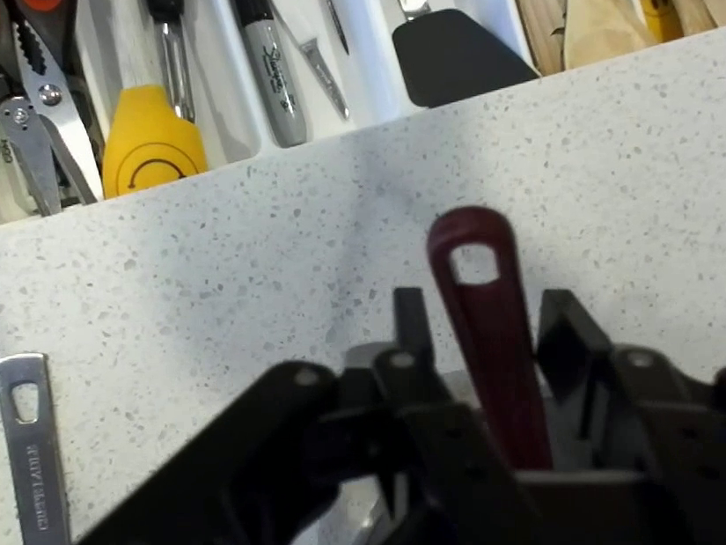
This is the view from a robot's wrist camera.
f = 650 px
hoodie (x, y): not in the image
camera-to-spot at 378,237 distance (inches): 12.0
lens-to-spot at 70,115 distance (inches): 15.2
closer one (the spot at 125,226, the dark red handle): dark red handle
